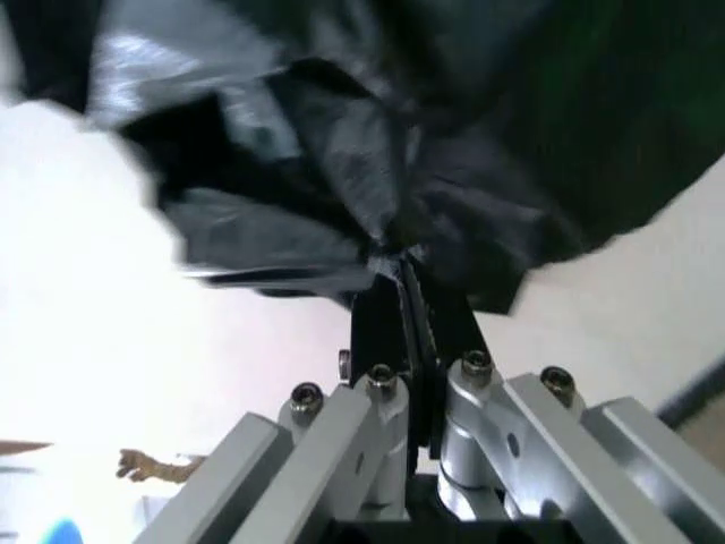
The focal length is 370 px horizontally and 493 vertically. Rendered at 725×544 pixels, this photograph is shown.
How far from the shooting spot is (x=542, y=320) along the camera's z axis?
41.7 cm

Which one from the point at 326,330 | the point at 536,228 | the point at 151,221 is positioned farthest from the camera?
the point at 326,330

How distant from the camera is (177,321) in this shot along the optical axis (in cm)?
41.7

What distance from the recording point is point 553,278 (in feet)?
1.243

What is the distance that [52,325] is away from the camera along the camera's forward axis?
16.52 inches

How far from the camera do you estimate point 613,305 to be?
402 mm

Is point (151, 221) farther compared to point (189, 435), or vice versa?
point (189, 435)

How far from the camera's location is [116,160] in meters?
0.302

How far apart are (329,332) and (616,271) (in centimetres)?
30.9

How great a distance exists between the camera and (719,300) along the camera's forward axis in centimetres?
40.0

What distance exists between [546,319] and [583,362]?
0.099 m

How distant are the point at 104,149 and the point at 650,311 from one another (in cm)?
55.9

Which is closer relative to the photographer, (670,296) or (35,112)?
(35,112)

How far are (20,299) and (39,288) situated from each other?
2.9 centimetres

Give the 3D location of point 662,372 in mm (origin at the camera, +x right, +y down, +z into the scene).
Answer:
(400, 97, 478)

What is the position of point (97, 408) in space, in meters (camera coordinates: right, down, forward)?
(-0.372, 0.144, 0.521)

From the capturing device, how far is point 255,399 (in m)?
0.512

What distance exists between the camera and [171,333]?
1.409 feet

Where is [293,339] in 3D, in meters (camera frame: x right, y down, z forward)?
(-0.076, 0.057, 0.435)

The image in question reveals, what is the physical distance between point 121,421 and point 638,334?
70.4 centimetres

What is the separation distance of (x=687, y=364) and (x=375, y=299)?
21.54 inches

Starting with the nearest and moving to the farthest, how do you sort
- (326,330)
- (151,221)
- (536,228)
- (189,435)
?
1. (536,228)
2. (151,221)
3. (326,330)
4. (189,435)
